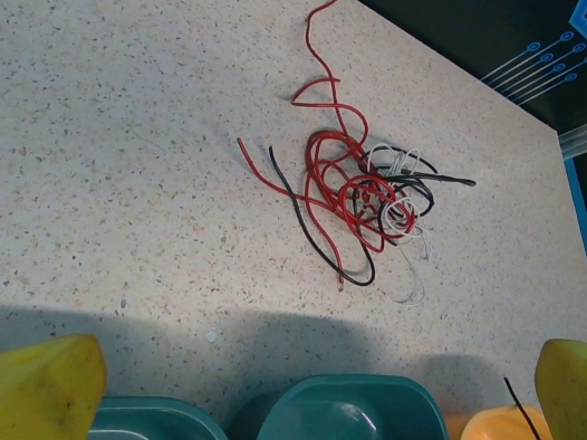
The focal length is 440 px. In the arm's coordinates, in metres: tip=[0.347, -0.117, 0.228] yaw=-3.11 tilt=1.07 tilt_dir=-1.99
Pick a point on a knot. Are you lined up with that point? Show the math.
Knot: at (355, 200)
Where the gripper would land if lowered vertically: (90, 384)
Offset right in the picture ≈ 0.196 m
Offset up in the picture ≈ 0.168 m
Picture right, in the arm's axes = (cos(yaw), sin(yaw)) = (cos(-3.11), sin(-3.11)) = (-1.000, -0.032)
Picture up, in the arm's axes = (-sin(yaw), cos(yaw)) = (0.032, -1.000)
Move = offset right × picture right + offset up × picture up = 0.196 × (-1.000, -0.032) + 0.168 × (0.032, -1.000) = (-0.191, -0.174) m
New position = tip + move = (0.347, -0.117) + (-0.191, -0.174) = (0.156, -0.291) m
Distance to move = √((-0.191)² + (-0.174)²) = 0.258 m
Lined up (within 0.02 m)? 0.258 ≥ 0.02, so no
